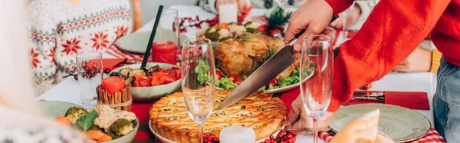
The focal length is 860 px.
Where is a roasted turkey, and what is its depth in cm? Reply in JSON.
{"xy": [248, 54], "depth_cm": 237.4}
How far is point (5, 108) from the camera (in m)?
1.315
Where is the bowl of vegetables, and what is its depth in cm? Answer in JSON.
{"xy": [150, 80], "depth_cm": 222.4}
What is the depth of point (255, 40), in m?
2.405
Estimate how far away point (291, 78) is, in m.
2.286
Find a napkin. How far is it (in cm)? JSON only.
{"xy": [400, 100], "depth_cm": 221.6}
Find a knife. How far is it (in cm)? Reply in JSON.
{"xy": [264, 72], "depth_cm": 200.8}
